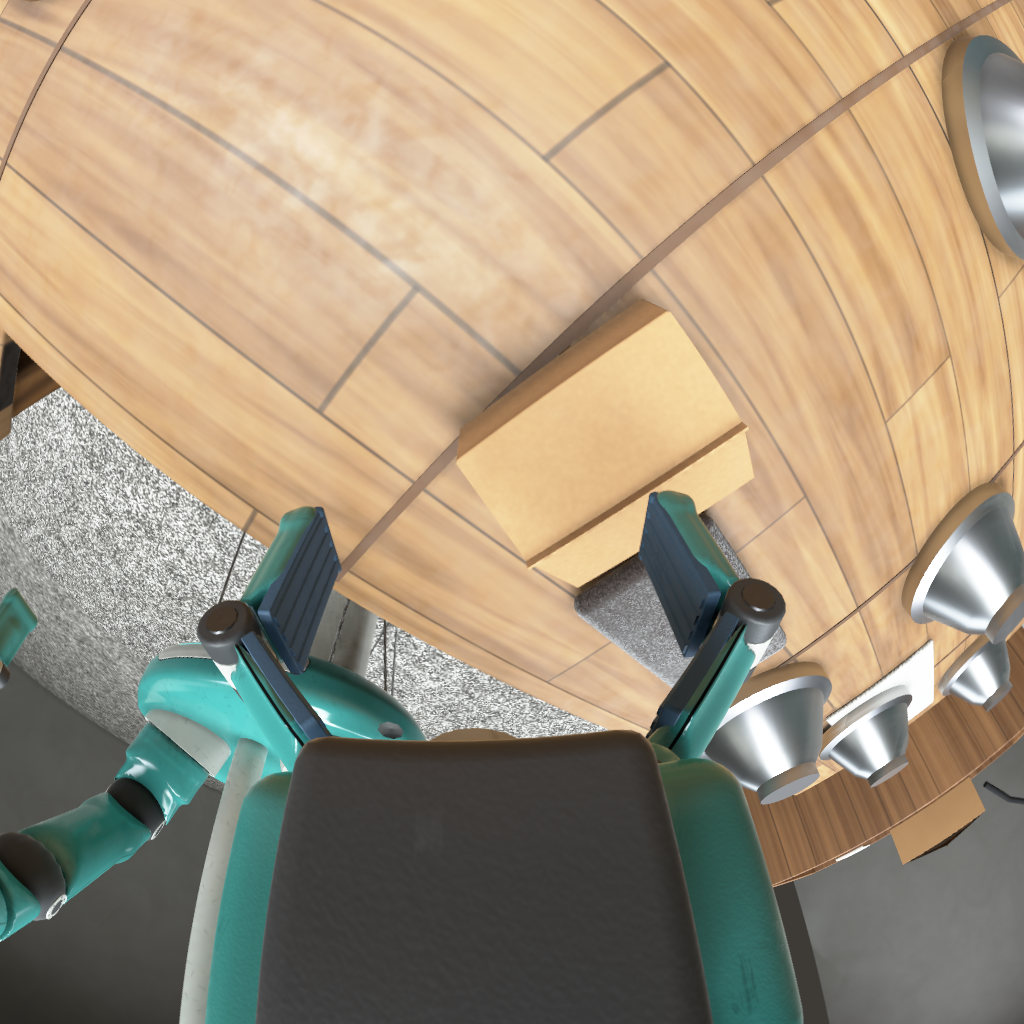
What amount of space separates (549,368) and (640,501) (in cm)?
11.7

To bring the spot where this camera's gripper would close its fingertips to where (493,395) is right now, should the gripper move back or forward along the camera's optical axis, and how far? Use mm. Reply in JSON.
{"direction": "forward", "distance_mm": 210}

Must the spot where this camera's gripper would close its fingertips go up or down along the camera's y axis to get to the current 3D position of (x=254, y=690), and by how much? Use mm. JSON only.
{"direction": "down", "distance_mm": 32}

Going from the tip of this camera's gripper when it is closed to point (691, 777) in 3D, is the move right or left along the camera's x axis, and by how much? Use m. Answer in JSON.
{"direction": "right", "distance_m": 0.031}

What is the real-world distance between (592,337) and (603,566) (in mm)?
183

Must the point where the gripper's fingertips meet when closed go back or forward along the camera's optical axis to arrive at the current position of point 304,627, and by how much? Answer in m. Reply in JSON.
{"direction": "back", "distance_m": 0.028}

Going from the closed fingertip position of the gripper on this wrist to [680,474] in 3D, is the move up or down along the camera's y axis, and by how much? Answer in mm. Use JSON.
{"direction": "up", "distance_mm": 30}

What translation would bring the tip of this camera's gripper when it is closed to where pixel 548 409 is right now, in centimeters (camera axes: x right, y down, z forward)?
(3.1, -7.3, 15.6)

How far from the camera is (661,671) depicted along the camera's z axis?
1.706 feet

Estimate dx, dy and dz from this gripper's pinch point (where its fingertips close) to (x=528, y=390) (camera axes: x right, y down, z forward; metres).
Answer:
(0.019, -0.092, 0.181)

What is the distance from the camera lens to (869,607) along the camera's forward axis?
1.795 ft

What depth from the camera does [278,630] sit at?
0.095 metres

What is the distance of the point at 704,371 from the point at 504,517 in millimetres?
168

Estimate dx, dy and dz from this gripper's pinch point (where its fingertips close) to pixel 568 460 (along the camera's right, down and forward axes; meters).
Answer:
(0.045, -0.040, 0.162)

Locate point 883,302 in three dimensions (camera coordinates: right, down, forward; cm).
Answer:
(35.2, -19.9, 29.6)

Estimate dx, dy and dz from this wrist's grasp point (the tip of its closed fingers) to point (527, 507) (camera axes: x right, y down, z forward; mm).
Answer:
(18, -9, 176)

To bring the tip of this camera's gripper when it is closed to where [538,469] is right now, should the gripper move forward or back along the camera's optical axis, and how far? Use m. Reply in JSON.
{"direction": "forward", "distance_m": 0.167}

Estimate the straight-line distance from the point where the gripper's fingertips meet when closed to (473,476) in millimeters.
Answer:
182

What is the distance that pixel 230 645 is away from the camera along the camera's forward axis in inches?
3.27

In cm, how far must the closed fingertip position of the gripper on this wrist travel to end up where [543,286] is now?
23.6
